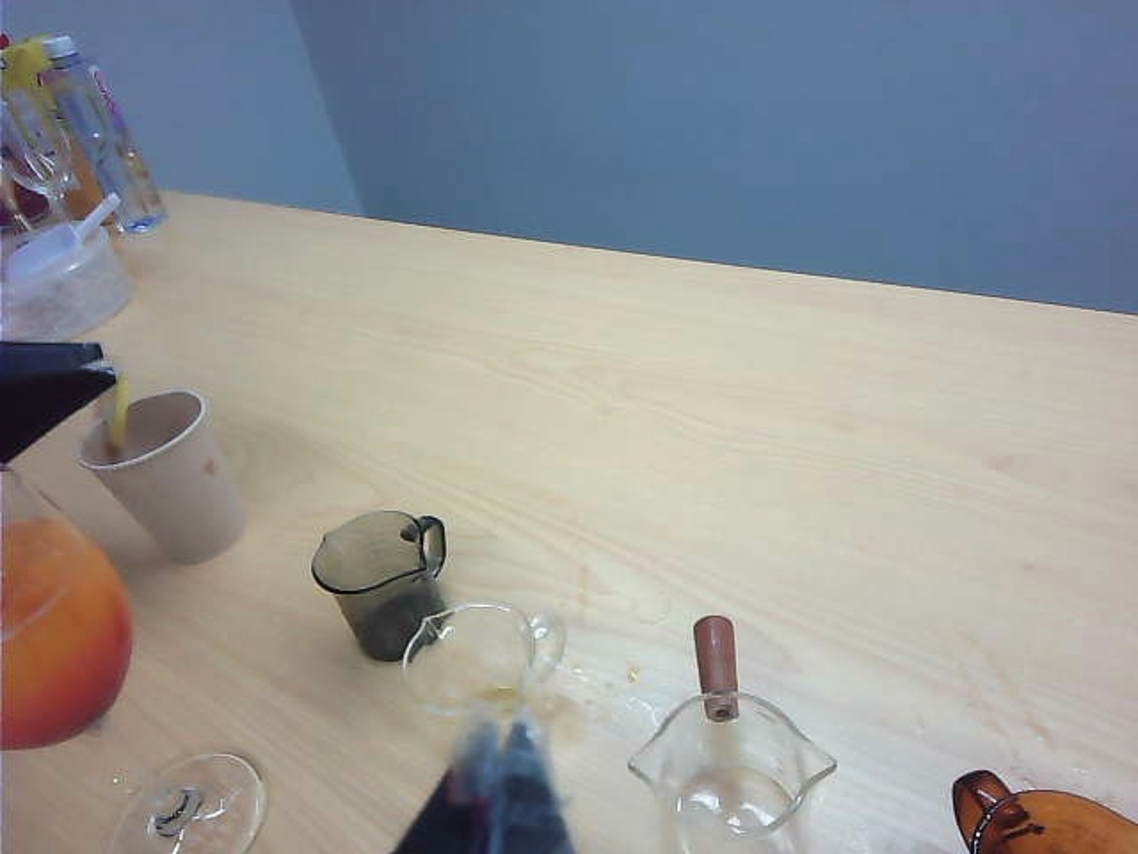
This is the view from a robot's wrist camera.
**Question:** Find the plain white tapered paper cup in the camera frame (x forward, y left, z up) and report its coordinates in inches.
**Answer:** (18.9, 9.6, -1.2)

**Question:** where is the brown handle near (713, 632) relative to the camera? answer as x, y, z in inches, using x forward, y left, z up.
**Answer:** (14.4, -2.4, -3.7)

